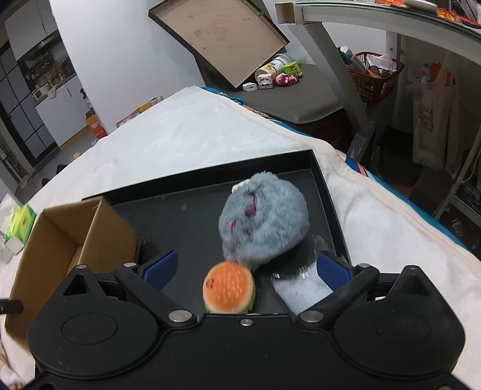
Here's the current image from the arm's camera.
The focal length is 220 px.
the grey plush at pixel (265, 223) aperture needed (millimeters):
88
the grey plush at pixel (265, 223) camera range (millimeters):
191
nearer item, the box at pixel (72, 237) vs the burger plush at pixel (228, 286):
burger plush
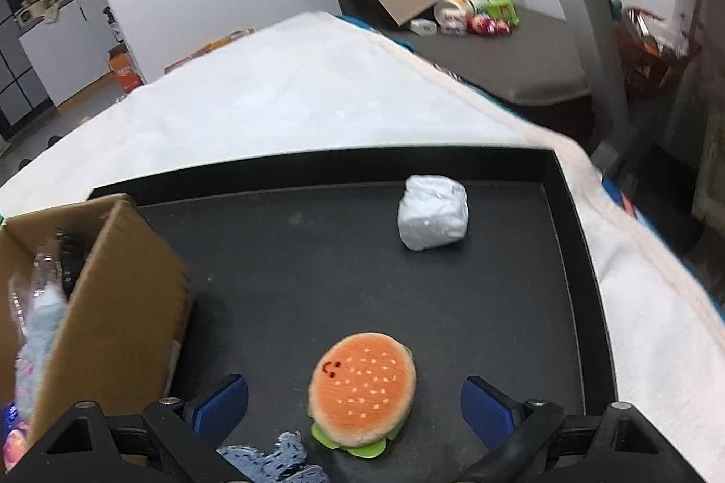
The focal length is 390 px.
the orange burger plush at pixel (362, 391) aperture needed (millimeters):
50
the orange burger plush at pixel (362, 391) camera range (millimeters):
172
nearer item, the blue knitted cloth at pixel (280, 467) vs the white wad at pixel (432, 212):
blue knitted cloth
